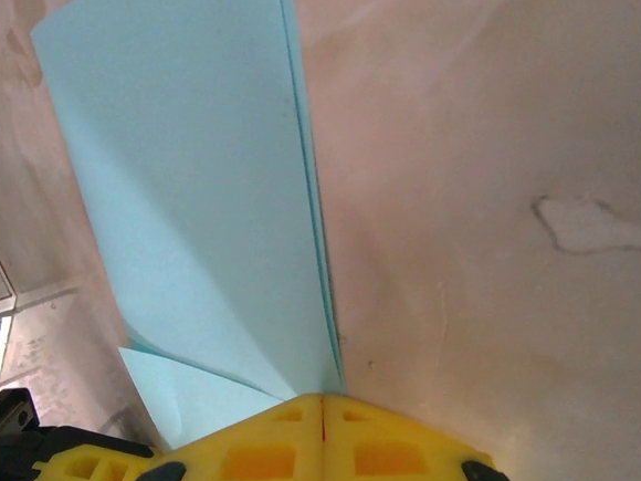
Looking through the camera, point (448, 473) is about 6.0cm away.
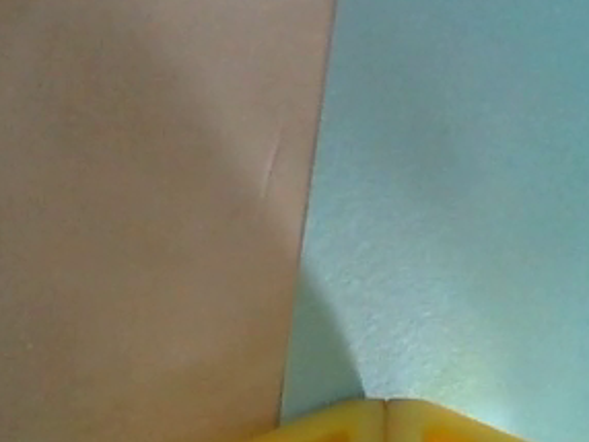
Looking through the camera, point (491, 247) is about 9.2cm away.
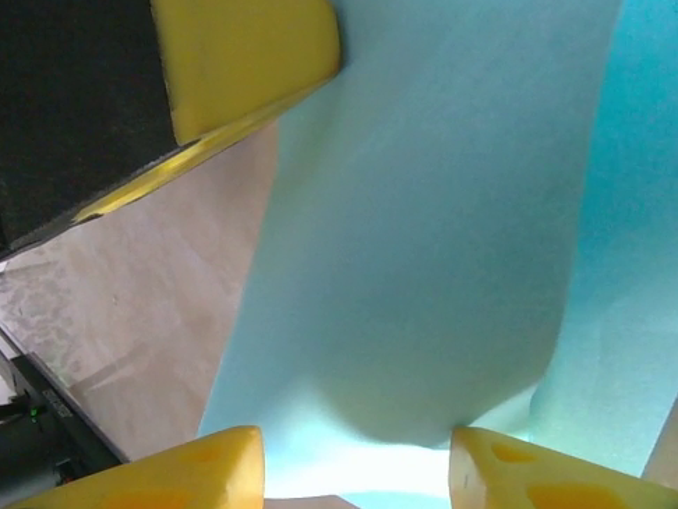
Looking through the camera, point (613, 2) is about 7.3cm away.
